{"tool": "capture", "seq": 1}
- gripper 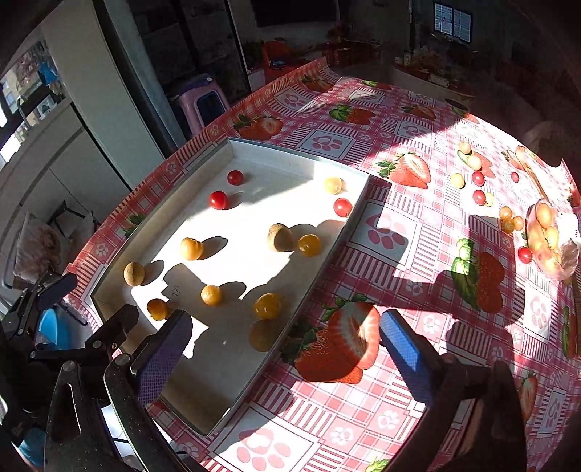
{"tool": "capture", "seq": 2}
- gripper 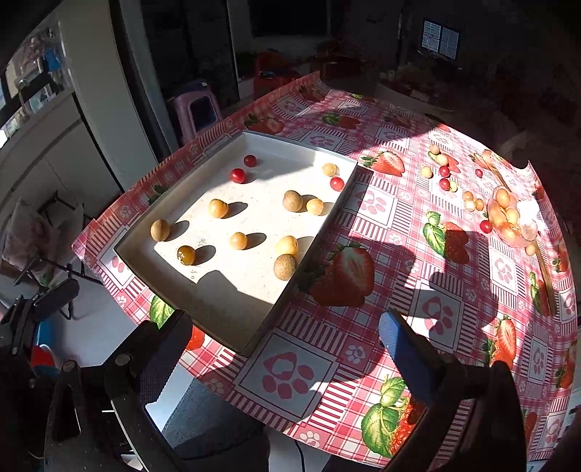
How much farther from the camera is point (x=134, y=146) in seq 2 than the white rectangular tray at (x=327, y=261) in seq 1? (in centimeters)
80.9 cm
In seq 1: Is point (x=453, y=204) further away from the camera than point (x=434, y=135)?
no
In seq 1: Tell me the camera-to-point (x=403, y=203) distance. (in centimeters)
23.8 cm
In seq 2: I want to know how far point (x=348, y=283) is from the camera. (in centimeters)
23.3 cm
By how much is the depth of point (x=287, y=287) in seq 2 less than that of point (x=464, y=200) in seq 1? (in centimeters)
3.2 cm
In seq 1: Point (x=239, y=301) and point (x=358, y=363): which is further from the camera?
point (x=239, y=301)
